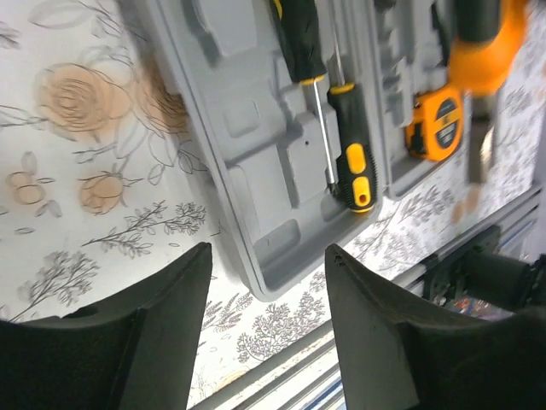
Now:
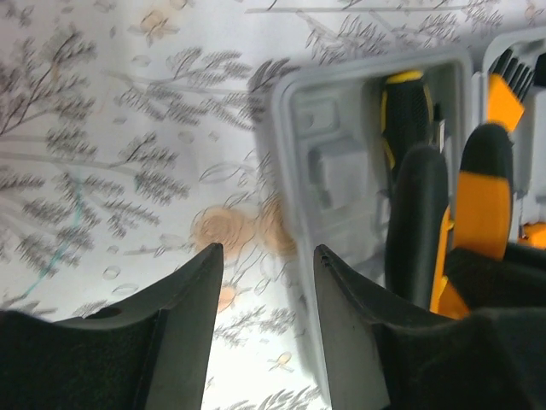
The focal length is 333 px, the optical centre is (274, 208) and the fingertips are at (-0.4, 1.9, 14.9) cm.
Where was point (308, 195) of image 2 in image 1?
[190, 49]
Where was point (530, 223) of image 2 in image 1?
[420, 92]
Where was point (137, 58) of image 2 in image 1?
out of view
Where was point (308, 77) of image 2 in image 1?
out of view
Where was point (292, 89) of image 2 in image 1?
out of view
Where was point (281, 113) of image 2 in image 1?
out of view
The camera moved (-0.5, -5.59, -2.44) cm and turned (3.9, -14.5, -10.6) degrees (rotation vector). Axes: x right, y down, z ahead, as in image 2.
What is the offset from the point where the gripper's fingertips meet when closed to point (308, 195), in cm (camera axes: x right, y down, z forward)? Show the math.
In image 1: (190, 49)
Lens distortion: small
Without the rotation = (190, 49) rotated by (-3.9, 14.5, 10.6) degrees = (304, 74)
Disparity in y = 74 − 195 = -121 px
Pixels from centre = 74 − 208 = -134 px
Depth = (focal length × move down − pixels from centre × move ahead) ÷ disparity = (333 × (-5.59) − (-134) × (-2.44)) ÷ (-121) = (-1861.47 − 326.96) ÷ (-121) = -2188.43 ÷ (-121) = 18.1 cm
Right of the camera = (x − centre x) × depth ÷ focal length = (308 − 274) × 18.1 ÷ 333 = 1.8 cm
Down from the camera = (y − centre y) × depth ÷ focal length = (195 − 208) × 18.1 ÷ 333 = -0.7 cm
From the fingertips = (right, down, depth) − fingertips = (1.8, -0.7, 18.1) − (-0.4, 1.9, 14.9) = (2.2, -2.6, 3.2) cm
Between the fingers? no
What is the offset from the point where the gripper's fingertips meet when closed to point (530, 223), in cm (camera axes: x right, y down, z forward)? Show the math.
In image 1: (420, 92)
Lens distortion: small
Without the rotation = (420, 92) rotated by (-3.9, 14.5, 10.6) degrees = (552, 141)
Disparity in y = 141 − 223 = -82 px
Pixels from centre = 141 − 208 = -67 px
Depth = (focal length × move down − pixels from centre × move ahead) ÷ disparity = (333 × (-5.59) − (-67) × (-2.44)) ÷ (-82) = (-1861.47 − 163.48) ÷ (-82) = -2024.95 ÷ (-82) = 24.7 cm
Right of the camera ≈ 19.3 cm
Down from the camera ≈ 1.1 cm
From the fingertips = (right, down, depth) − fingertips = (19.3, 1.1, 24.7) − (-0.4, 1.9, 14.9) = (19.7, -0.8, 9.8) cm
Between the fingers? no
